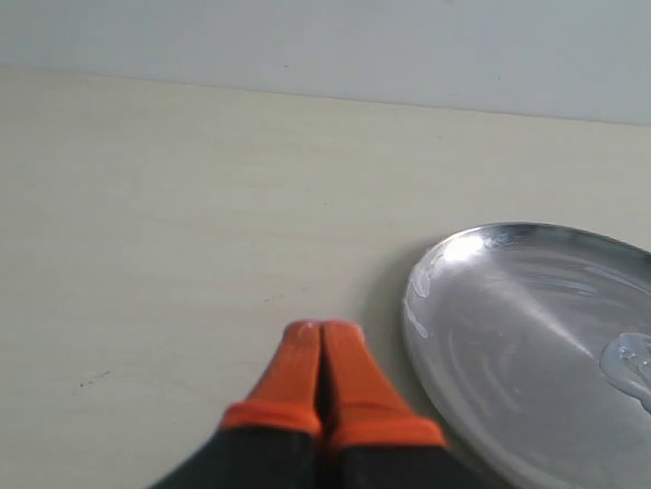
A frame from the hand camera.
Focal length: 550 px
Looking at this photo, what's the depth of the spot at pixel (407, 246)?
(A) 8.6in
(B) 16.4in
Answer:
B
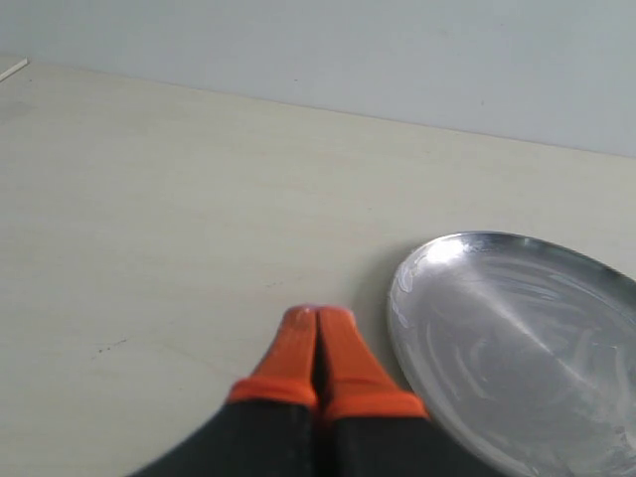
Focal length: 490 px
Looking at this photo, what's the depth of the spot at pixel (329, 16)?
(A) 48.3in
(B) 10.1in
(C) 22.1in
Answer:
C
